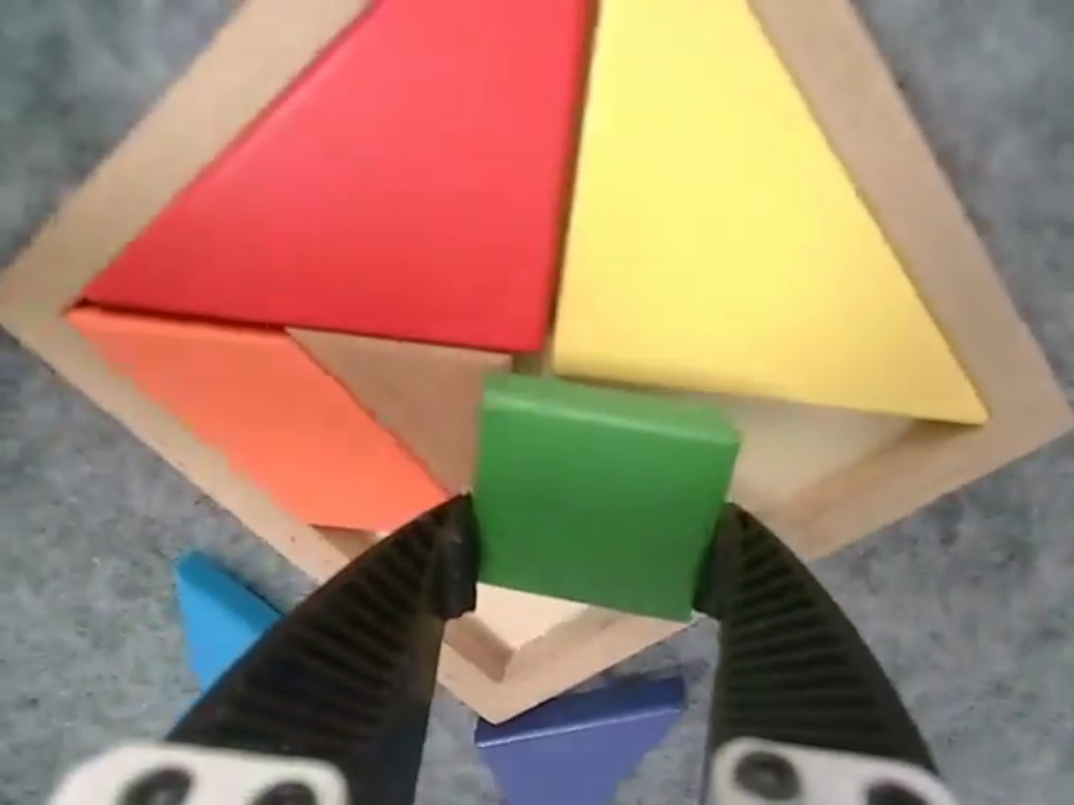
Q1. Can you tell how far the wooden tray at (x=994, y=359) is from the camera?
A1. 0.118 m

Q2. Can you tell how far the red triangle at (x=388, y=186) is from the camera?
A2. 0.106 m

Q3. Can you tell how far the green square at (x=604, y=487) is from the camera?
A3. 0.113 m

Q4. Does the green square at (x=604, y=487) measure less than 0.02 m from side to side? True or false?
A4. false

